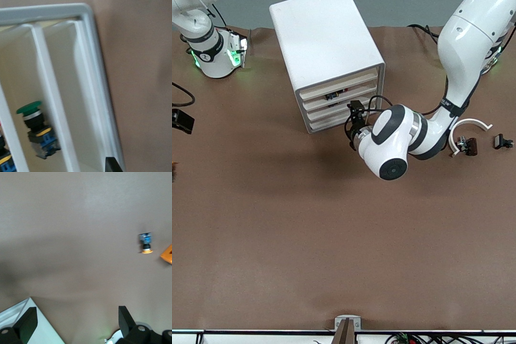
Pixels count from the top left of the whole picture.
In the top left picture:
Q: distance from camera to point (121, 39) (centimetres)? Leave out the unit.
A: 24.3
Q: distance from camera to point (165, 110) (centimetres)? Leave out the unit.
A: 22.5
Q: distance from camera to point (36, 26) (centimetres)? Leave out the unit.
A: 21.4
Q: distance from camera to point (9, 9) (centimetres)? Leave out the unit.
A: 18.5
